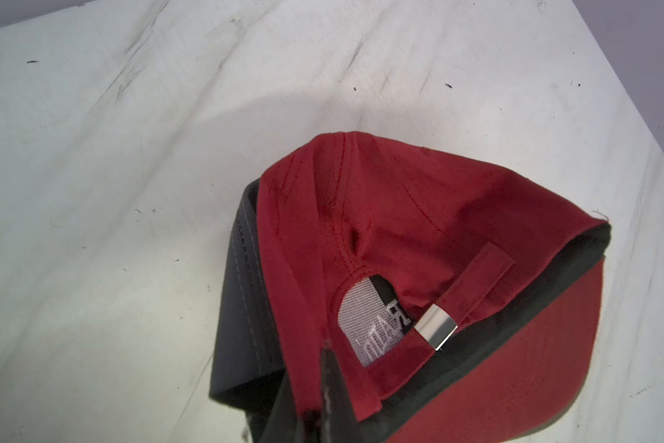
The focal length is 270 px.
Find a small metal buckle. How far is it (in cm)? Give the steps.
Position in the image: (436, 326)
Edge pixels: (424, 338), (447, 313)
Size in the image = sqrt((447 - 424)**2 + (338 - 313)**2) = 34 px
Real size ~ 2.1 cm
Depth = focal length * real size / size in the image = 270 * 2.1 / 34 = 16.7 cm
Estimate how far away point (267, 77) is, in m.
0.222
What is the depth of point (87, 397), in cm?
16.2
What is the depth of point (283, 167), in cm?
13.5
